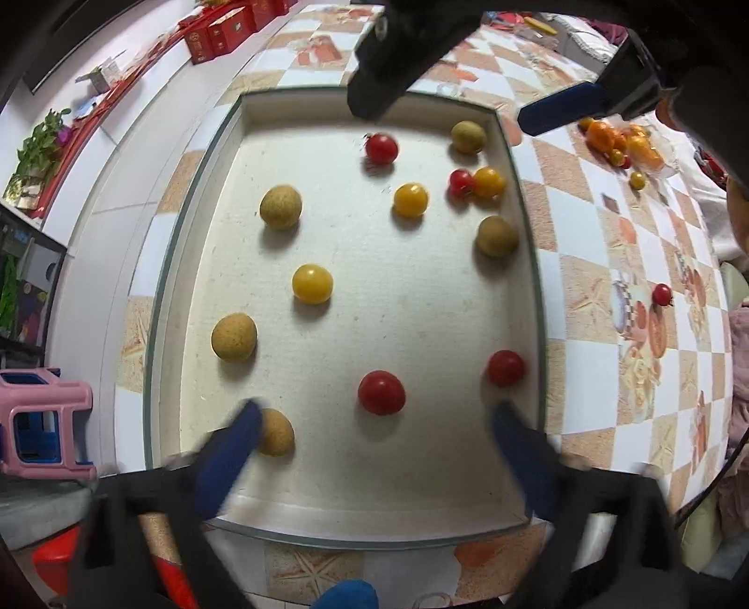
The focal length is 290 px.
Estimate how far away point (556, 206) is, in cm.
19.4
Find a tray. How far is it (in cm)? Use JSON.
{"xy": [420, 307], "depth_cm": 16.4}
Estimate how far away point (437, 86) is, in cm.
22.0
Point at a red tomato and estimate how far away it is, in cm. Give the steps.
Pixel: (380, 392)
Opposite edges: (357, 393), (405, 393)
Size in pixels = 405 − 357 = 48 px
Physical size ≈ 2.3 cm
Distance = focal length × physical size / size in pixels = 290 × 2.3 / 48 = 13.9 cm
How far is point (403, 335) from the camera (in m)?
0.16
